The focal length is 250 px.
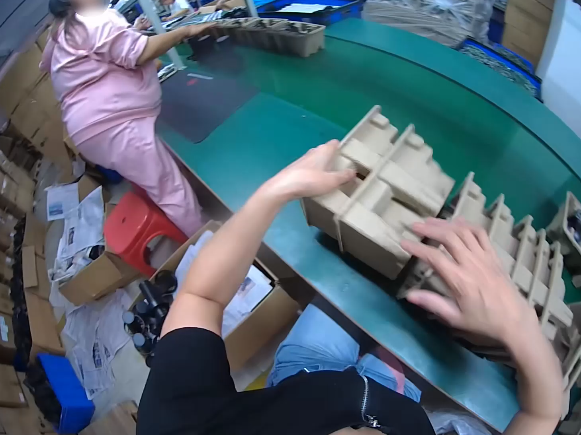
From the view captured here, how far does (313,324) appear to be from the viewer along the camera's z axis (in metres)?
0.560

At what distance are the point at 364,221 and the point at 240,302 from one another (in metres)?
0.681

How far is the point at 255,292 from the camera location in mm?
861

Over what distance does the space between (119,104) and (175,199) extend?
1.543ft

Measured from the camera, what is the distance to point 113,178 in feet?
6.114

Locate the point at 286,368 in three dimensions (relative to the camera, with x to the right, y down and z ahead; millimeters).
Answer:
(-11, 347, 485)

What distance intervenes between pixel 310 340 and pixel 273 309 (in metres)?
0.310

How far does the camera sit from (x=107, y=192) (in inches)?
72.23

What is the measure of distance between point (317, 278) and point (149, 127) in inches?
30.29

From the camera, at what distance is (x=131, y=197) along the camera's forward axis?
1065mm

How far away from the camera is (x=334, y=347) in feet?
1.681

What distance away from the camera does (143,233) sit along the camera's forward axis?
3.141 feet

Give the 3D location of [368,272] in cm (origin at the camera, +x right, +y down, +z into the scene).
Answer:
(14.9, 10.5, 44.6)

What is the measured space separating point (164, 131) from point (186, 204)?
0.340m

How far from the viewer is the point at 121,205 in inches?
41.26

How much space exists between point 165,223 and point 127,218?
0.211 m

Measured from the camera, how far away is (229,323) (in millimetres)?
809

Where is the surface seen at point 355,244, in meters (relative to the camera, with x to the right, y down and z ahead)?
(0.106, 0.043, 0.387)
